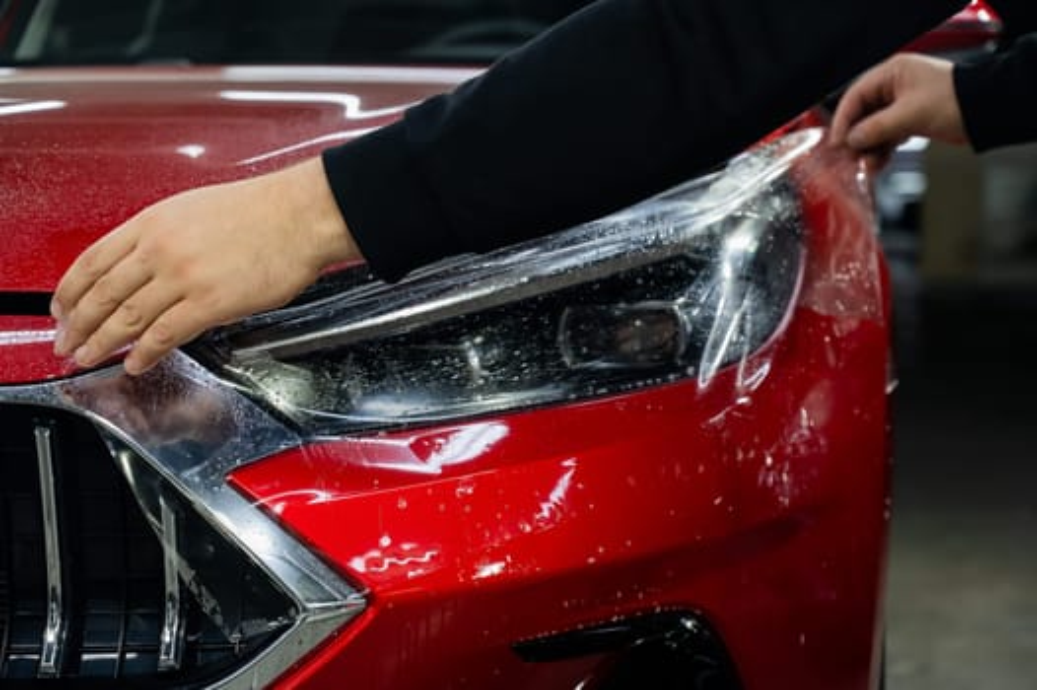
The distance of the black sweater cuff located at (387, 204) from the chrome trim strip located at (50, 556) is about 0.4 m.
A straight line from the point at (217, 446) to the point at (732, 401) would be 0.4 m long.
The vector from the point at (556, 288) to the point at (704, 97) has a length of 0.3 m.
The camera depth at the chrome trim strip located at (50, 556) is 1.8 m.
Checking the headlight lens against the black sweater cuff located at (387, 204), the one with less depth is the black sweater cuff.
